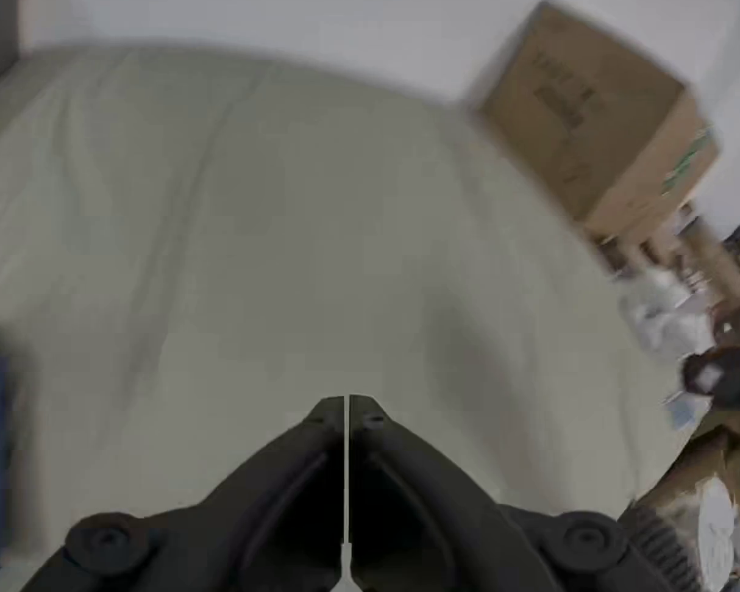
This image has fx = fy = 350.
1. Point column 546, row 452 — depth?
I'd estimate 38.5 cm.
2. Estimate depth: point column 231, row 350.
Around 31.8 cm.
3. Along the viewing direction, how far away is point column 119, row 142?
The depth is 42.5 cm.
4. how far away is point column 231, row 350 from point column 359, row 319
Looks like 15.4 cm.
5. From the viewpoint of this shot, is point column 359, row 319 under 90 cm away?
yes
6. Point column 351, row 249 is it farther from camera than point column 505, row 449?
yes
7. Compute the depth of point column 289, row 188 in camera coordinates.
Roughly 51.4 cm.
